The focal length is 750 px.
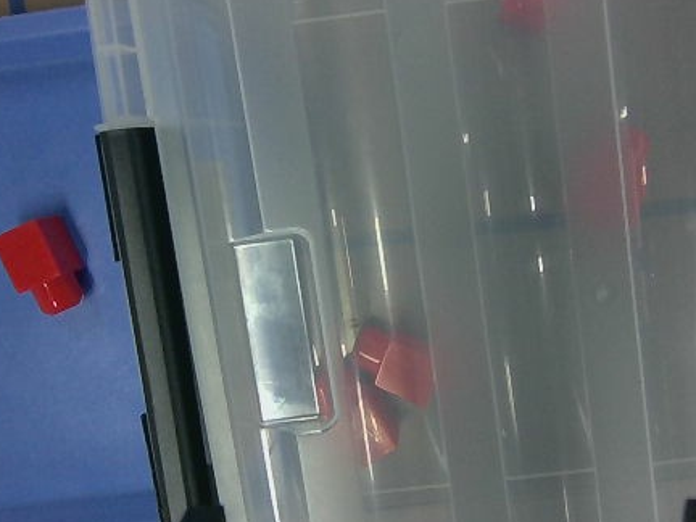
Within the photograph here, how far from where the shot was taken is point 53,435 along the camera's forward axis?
505 millimetres

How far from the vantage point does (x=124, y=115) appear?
0.282 m

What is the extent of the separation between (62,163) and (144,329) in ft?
0.784

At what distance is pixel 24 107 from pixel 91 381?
0.178 m

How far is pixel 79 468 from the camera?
0.507 meters

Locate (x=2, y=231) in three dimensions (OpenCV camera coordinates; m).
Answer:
(-0.219, -0.019, 0.488)

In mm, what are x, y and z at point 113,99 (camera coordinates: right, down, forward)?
(-87, -60, 283)

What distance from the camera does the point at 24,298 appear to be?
0.494 m

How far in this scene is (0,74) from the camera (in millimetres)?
473

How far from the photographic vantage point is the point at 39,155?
0.479m

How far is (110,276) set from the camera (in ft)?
1.596

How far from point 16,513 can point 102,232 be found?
0.650 ft

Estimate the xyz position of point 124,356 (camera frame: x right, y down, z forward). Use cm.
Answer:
(-14.4, 6.2, 49.3)

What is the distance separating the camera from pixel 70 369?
1.632 ft

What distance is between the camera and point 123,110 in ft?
0.925

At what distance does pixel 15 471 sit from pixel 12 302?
11.4 cm
